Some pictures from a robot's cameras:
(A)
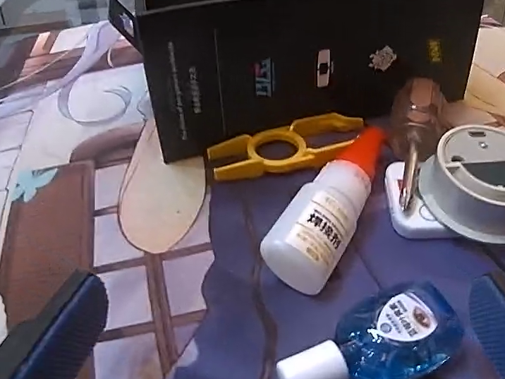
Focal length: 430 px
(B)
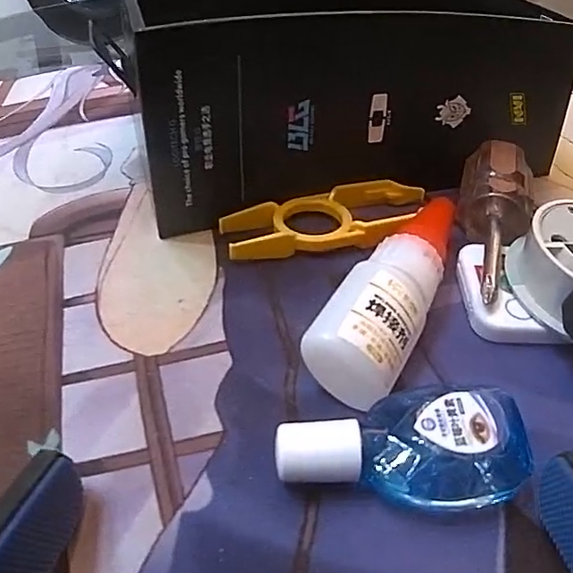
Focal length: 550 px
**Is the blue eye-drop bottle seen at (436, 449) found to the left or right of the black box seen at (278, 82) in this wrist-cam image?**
Right.

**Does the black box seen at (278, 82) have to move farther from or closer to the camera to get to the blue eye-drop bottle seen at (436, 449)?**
Closer.

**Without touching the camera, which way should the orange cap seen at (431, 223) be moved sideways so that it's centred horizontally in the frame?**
Left.

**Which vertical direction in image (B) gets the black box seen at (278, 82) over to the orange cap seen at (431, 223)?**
Down.

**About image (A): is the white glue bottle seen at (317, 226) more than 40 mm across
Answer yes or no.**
No.

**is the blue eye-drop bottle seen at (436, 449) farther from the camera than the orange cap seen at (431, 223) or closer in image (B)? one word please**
Closer.

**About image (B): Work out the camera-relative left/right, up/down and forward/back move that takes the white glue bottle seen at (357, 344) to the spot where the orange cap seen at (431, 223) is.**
Right by 27 mm / up by 34 mm / forward by 42 mm.

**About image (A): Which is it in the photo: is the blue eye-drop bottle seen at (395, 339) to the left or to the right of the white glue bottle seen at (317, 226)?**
Right.

